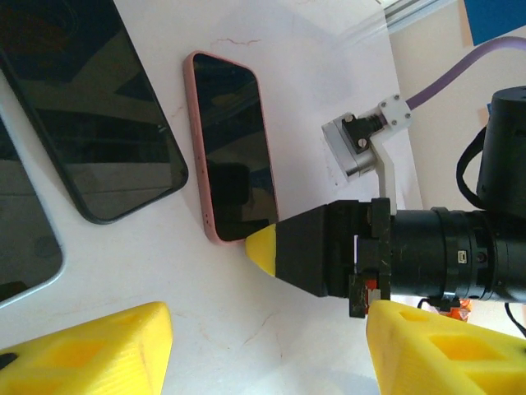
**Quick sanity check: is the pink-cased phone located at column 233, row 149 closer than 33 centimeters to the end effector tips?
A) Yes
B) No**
A

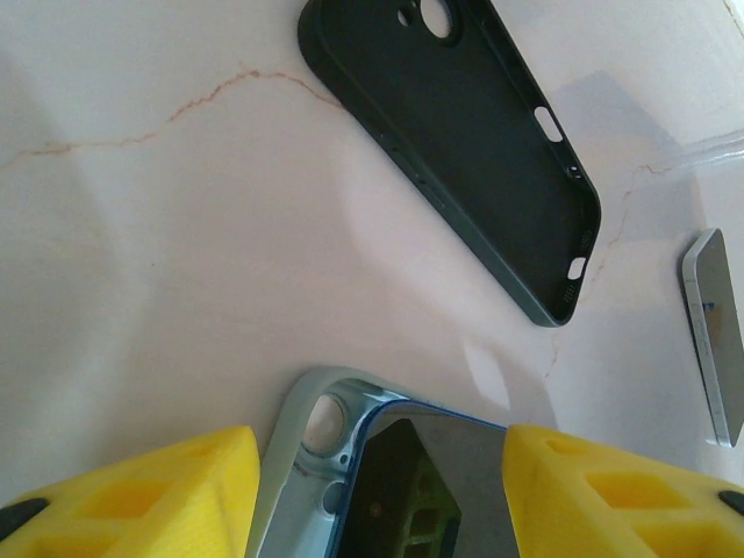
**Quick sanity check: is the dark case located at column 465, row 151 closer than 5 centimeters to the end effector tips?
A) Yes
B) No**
B

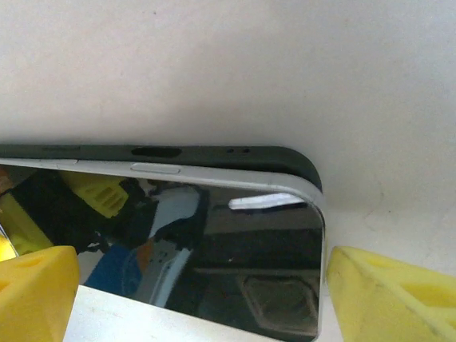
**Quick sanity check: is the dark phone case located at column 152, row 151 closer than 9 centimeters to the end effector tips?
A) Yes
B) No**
A

